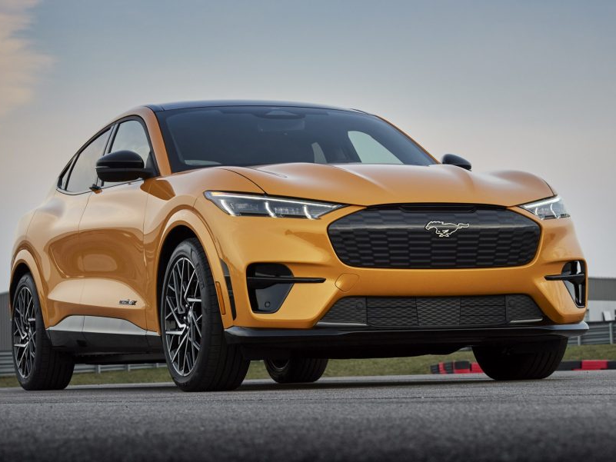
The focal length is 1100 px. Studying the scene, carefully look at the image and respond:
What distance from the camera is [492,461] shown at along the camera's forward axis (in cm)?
229

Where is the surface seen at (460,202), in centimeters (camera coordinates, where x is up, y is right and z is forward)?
(16, 84, 611)

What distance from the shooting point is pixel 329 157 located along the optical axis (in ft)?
24.9

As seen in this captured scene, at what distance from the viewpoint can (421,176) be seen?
249 inches

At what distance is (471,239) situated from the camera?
6.09 m

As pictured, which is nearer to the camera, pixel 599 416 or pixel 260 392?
pixel 599 416

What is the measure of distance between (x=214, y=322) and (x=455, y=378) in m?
3.28

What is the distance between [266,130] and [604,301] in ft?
202

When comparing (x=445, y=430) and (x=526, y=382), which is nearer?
(x=445, y=430)

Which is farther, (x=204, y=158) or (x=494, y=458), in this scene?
(x=204, y=158)

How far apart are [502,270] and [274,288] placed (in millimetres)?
1295

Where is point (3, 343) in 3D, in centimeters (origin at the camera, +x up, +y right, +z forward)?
(-735, -1993, 7197)

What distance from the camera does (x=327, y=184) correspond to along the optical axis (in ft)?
19.8

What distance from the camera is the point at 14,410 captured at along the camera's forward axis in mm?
4373

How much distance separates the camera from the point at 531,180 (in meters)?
6.70

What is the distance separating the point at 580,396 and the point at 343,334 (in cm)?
166

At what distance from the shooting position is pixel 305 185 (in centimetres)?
602

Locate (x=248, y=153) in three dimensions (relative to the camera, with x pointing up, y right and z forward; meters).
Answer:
(0.50, -0.38, 7.09)

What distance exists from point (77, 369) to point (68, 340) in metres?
30.7

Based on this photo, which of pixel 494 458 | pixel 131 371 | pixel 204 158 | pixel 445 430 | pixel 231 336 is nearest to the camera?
pixel 494 458

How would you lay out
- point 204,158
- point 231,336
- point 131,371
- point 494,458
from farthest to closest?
point 131,371
point 204,158
point 231,336
point 494,458

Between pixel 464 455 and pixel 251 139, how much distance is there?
5.06m

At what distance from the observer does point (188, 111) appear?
297 inches
